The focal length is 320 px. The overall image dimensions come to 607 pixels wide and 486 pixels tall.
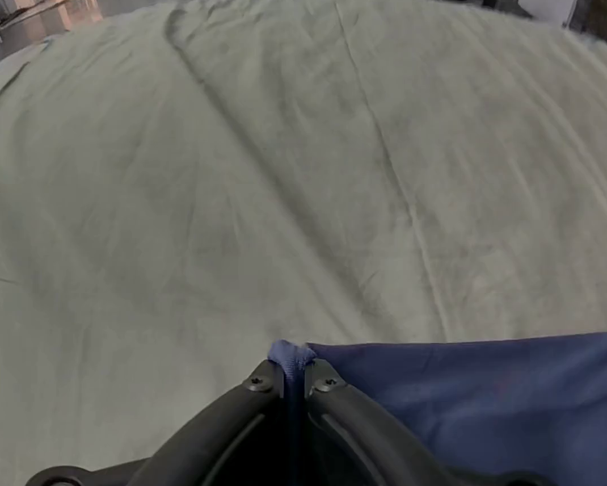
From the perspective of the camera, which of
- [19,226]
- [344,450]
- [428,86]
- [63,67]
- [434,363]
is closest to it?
[344,450]

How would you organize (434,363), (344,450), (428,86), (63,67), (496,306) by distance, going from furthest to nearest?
1. (63,67)
2. (428,86)
3. (496,306)
4. (434,363)
5. (344,450)

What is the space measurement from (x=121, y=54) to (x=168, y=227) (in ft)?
1.197

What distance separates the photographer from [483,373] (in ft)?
0.457

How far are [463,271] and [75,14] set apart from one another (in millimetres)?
4689

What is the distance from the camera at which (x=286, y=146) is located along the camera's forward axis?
245mm

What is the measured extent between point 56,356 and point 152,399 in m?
0.072

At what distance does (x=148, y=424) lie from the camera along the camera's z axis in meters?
0.137

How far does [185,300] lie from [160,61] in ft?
1.102

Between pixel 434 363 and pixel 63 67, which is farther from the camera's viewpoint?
pixel 63 67

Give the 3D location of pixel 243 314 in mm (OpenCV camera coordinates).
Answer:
(-32, 39, 172)

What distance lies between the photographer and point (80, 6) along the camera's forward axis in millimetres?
2807

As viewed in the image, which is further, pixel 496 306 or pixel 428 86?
pixel 428 86

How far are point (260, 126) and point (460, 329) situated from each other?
21.5 centimetres

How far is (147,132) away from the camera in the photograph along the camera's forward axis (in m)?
0.259

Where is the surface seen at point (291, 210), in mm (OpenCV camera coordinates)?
(-8, -21, 210)

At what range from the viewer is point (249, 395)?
3.37 inches

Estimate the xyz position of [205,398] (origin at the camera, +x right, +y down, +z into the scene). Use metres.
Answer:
(-0.049, 0.079, 0.147)

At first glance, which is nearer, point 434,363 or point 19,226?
point 434,363

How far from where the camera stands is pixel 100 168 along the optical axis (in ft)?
0.774

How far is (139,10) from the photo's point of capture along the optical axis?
20.16 inches

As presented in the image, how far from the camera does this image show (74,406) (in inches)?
5.40

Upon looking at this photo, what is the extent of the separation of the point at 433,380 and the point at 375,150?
0.174 metres
